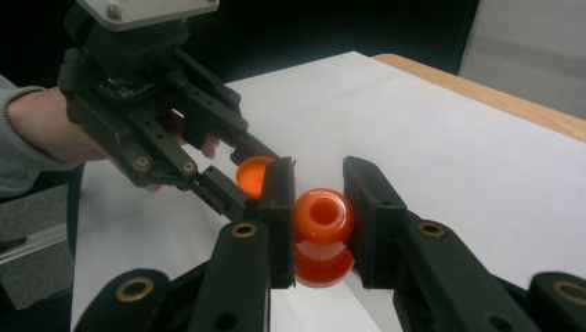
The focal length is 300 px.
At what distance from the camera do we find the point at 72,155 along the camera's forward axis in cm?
20.3

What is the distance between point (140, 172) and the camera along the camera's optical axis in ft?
0.51

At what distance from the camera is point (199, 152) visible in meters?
0.35

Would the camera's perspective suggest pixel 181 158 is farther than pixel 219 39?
No

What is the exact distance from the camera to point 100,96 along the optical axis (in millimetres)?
159

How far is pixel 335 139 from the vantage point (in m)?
0.36

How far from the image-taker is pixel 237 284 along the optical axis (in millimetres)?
54

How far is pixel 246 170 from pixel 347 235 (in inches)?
3.66

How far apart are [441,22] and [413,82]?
97.9 cm

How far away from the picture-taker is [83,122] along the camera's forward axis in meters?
0.16

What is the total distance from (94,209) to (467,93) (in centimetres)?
52.6

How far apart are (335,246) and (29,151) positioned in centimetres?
22.2

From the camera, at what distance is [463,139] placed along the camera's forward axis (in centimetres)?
34.4

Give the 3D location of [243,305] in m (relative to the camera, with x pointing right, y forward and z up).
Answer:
(-0.008, 0.049, -0.023)

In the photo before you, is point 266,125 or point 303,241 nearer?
point 303,241

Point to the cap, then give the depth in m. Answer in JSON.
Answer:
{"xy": [250, 173], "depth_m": 0.168}

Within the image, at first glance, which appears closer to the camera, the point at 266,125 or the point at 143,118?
the point at 143,118

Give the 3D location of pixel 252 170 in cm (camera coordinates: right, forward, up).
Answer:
(-2.2, 16.9, -0.2)
